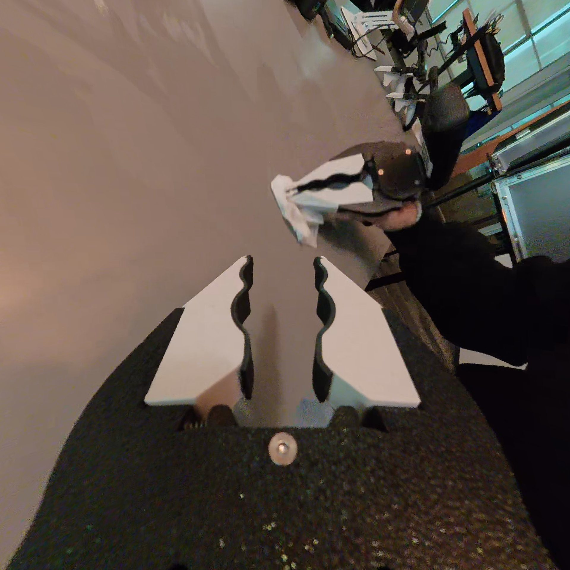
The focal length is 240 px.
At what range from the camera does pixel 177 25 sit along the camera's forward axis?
254 mm

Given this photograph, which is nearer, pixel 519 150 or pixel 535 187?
pixel 535 187

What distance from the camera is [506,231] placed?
47.3cm

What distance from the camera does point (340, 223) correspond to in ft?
1.245

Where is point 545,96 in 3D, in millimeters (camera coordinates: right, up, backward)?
(4355, 3159, -3998)

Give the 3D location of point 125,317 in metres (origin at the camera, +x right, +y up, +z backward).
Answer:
(-0.104, -0.021, -0.156)

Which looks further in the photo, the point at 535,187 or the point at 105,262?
the point at 535,187

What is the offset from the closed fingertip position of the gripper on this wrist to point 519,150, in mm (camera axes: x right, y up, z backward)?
(617, 337, -475)

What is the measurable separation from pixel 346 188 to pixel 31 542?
31.0 cm

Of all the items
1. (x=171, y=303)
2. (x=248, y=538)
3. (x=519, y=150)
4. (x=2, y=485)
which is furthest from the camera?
(x=519, y=150)

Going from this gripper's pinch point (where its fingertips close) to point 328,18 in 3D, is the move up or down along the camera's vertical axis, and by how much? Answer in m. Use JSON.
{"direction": "up", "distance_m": 0.715}

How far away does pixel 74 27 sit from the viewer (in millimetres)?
182

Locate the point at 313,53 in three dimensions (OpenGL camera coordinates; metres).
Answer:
(0.065, 0.517, -0.535)

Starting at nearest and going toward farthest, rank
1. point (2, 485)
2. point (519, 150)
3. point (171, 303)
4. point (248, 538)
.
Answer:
1. point (248, 538)
2. point (2, 485)
3. point (171, 303)
4. point (519, 150)

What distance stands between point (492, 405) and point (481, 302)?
0.144m

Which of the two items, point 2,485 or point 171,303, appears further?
point 171,303

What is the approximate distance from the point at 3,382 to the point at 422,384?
18.3 centimetres

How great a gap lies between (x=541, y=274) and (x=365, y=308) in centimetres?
37.0

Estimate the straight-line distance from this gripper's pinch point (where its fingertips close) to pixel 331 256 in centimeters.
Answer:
19.8

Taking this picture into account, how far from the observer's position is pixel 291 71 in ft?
1.319

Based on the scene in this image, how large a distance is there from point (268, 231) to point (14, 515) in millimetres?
250

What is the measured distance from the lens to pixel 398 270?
2383 mm

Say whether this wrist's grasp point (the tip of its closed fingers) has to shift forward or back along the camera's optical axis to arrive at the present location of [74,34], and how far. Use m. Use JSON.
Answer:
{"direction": "forward", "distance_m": 0.028}

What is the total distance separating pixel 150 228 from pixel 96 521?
17.7 cm

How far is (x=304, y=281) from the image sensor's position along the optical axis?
0.285 meters

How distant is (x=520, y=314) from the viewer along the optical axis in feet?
1.041

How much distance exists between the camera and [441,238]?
334mm
